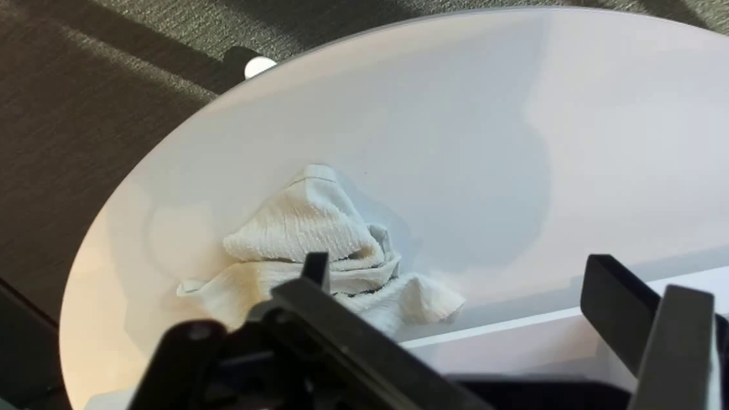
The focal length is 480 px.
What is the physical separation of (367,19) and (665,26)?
763 millimetres

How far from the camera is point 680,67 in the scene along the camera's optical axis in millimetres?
365

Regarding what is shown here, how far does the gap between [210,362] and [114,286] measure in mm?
450

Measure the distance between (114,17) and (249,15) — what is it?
29.7 cm

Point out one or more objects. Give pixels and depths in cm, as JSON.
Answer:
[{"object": "round white bench", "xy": [438, 129], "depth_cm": 39.2}, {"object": "crumpled cloth", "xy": [305, 227], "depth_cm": 39.8}]

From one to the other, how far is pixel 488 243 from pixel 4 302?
163.0 cm

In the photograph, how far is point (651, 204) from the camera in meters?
0.425

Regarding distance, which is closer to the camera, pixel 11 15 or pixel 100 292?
pixel 100 292

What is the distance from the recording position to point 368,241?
1.314ft

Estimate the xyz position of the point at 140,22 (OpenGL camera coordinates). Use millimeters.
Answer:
(-489, 401, -1046)

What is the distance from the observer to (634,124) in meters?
0.388

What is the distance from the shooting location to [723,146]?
0.397m

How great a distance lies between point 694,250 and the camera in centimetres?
44.9

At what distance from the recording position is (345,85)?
0.375 m

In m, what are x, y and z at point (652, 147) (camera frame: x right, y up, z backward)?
(0.242, 0.049, -0.398)

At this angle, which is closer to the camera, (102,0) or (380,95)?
(380,95)

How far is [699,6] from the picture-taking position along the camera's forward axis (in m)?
1.009

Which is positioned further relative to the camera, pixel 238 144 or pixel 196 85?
pixel 196 85
